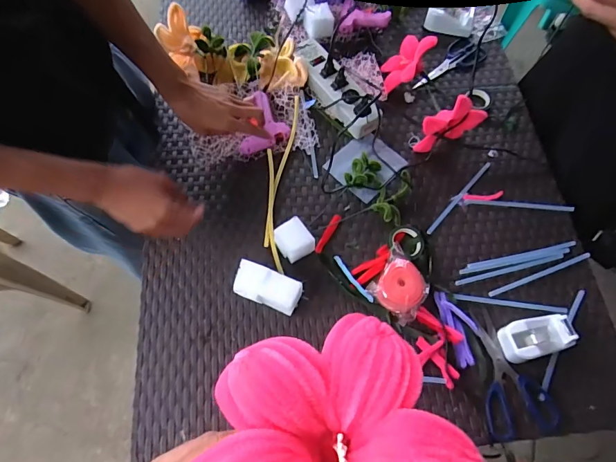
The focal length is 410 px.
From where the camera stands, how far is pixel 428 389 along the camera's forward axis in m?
0.592

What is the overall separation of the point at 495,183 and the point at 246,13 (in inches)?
25.58

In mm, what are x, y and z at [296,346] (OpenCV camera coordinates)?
(-5, 48, 172)

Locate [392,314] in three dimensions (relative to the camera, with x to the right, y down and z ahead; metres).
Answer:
(0.130, 0.128, 0.625)

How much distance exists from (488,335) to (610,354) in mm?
179

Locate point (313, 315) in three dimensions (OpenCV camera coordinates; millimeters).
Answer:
(9, 132, 639)

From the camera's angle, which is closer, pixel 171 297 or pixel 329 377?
pixel 329 377

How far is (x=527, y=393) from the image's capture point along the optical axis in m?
0.590

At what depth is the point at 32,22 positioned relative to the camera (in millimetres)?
510

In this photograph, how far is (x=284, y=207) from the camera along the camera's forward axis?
0.719 metres

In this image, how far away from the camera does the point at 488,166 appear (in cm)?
74.1

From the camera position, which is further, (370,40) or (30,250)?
(30,250)

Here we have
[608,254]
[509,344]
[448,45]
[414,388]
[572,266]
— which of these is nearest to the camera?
[414,388]

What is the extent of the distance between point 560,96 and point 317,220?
1.696 feet

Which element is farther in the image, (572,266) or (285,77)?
(285,77)

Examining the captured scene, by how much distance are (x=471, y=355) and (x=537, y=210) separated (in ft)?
0.943

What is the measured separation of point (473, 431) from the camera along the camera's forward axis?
1.838 ft

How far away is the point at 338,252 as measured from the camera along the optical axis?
67.9 cm

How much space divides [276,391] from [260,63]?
745mm

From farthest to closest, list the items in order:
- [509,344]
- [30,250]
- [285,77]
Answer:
[30,250] > [285,77] > [509,344]

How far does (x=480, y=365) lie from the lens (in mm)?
604

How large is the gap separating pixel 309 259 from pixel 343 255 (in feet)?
0.187

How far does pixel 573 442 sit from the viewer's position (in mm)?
1203
